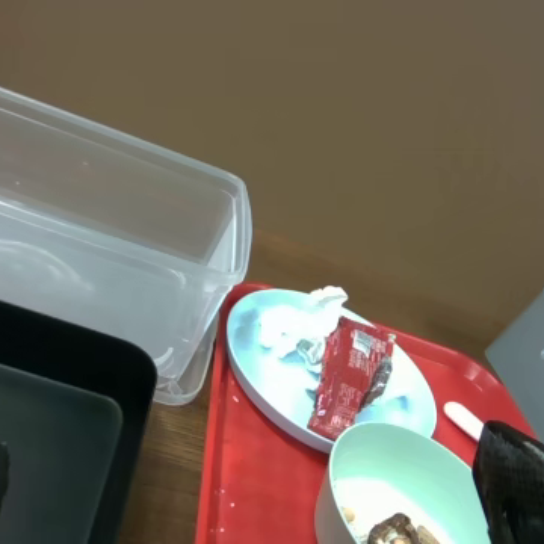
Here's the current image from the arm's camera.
sideways and vertical correction to aim the gripper at the bowl at pixel (393, 475)? Give it in cm. Answer in a sentence. -> Aiming the tool tip at the bowl at pixel (393, 475) without moving forward requires 9.9 centimetres right and 18.6 centimetres down.
whats the distance gripper tips -> the red sauce packet at pixel (358, 346)
Give it in cm. Answer in a sentence. -> From the end effector fingertips to the red sauce packet at pixel (358, 346) it is 31.7 centimetres.
How far away is the light blue round plate at pixel (275, 380) from the hand's fingertips? Give it in cm. Answer in a sentence. -> The separation between the fingertips and the light blue round plate at pixel (275, 380) measures 29.3 centimetres.
Along the tool's pointing axis, how far past the tip is the bowl at pixel (393, 475)? Give it in cm. Answer in a sentence. -> Only counting the approach direction, the bowl at pixel (393, 475) is forward of the fingertip plane by 15.7 centimetres.
